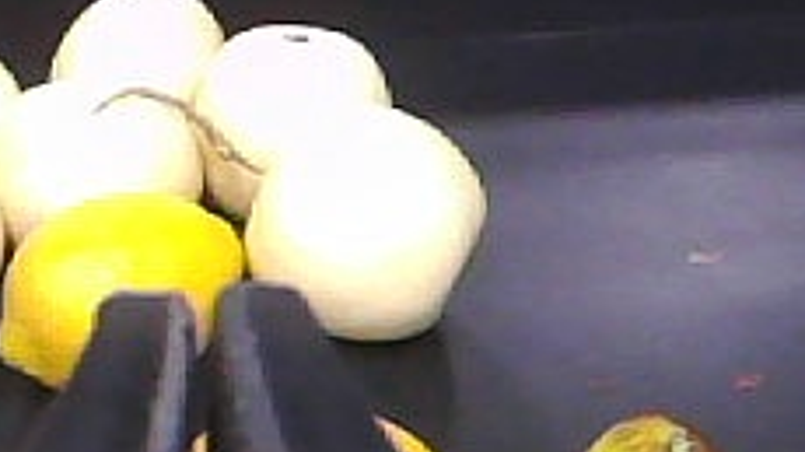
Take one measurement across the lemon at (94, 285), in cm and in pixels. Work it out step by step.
True size ≈ 8.5 cm
Opposite edges: (1, 318), (236, 236)
Size in the image = sqrt((236 - 1)^2 + (318 - 236)^2) = 249 px
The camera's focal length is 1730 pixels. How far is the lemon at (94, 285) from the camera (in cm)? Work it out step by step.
Depth = focal length * true size / size in the image = 1730 * 8.5 / 249 = 59.1 cm
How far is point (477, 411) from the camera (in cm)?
57.0
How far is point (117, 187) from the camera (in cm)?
62.5
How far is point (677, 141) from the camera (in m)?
0.730
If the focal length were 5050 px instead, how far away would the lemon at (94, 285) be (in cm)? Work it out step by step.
Depth = focal length * true size / size in the image = 5050 * 8.5 / 249 = 172.4 cm
